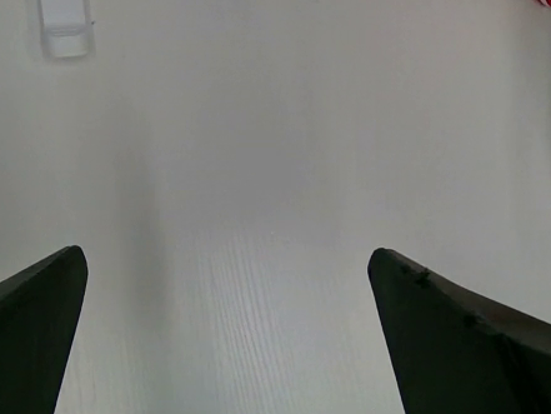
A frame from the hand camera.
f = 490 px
Relative to the camera, the table near (249, 78) sits at a depth of 38.2 cm.
The actual distance between point (198, 342) and the table near (249, 78) is close to 20.4 cm.
The distance from the camera to point (184, 313) is 34.8 cm.
From the viewpoint of this photo, point (198, 342) is 34.8 cm away.
The photo places point (224, 113) at a depth of 37.3 cm.
The direct distance between point (124, 234) and point (99, 352) works out to 8.2 cm.
The camera sees point (128, 360) at a depth of 33.4 cm.
